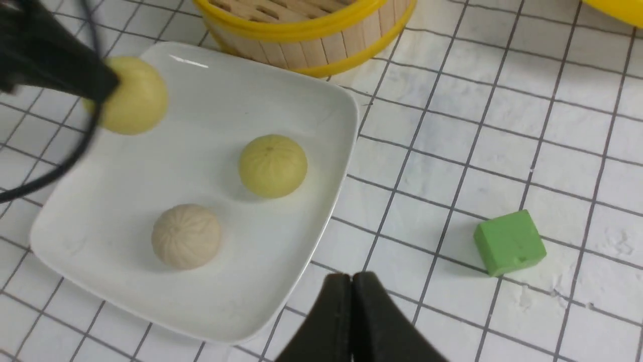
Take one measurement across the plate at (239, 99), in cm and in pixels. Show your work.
True span ≈ 23.8 cm
Opposite edges: (135, 314), (260, 64)
Apparent span = √((260 − 135)² + (314 − 64)²) = 280 px
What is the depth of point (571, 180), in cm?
35.6
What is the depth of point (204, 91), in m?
0.43
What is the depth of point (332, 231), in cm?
37.0
